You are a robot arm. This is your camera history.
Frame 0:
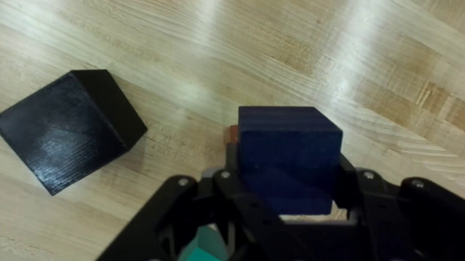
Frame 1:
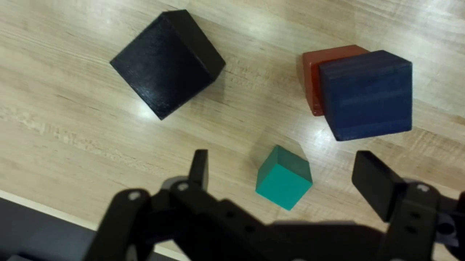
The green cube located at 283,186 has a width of 2.4 in.
